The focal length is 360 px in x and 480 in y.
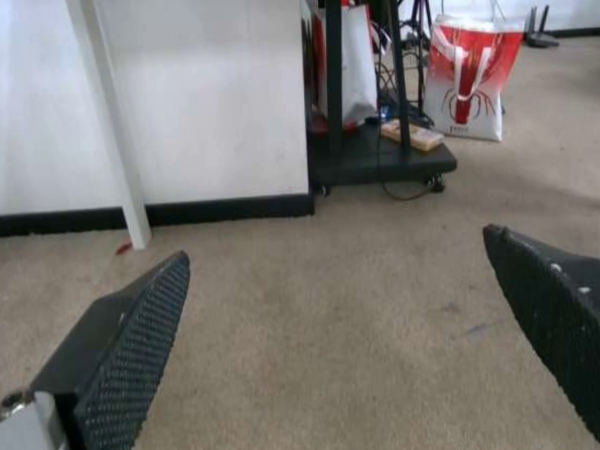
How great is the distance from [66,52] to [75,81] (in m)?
0.049

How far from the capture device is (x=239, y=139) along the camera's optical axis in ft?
2.910

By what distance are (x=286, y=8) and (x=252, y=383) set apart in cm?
58.7

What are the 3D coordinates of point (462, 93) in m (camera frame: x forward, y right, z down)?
(1.244, 0.577, -0.348)

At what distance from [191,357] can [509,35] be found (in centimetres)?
121.9

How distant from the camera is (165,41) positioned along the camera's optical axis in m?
0.797

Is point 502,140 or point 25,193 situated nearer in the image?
point 25,193

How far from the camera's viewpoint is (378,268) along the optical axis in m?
0.779

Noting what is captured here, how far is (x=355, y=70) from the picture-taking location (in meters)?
1.039

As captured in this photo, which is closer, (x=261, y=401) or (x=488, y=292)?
(x=261, y=401)

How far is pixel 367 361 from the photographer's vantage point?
1.963 feet

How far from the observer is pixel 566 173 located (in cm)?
107.3

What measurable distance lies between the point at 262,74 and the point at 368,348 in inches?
20.34

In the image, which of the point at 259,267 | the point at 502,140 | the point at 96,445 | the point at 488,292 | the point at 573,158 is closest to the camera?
the point at 96,445

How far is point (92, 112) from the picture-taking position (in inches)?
33.61

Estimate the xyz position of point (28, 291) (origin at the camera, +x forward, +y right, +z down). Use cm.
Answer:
(79.8, -60.6, 11.1)

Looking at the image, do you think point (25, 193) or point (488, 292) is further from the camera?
point (25, 193)

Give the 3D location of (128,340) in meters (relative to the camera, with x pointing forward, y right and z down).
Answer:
(0.087, -0.041, 0.021)

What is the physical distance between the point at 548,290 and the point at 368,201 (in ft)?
3.035

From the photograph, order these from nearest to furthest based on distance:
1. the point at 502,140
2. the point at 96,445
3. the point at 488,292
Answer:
the point at 96,445 → the point at 488,292 → the point at 502,140

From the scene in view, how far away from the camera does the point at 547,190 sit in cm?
100.1

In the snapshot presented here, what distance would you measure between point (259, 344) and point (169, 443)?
18.9cm

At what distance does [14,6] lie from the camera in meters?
0.767
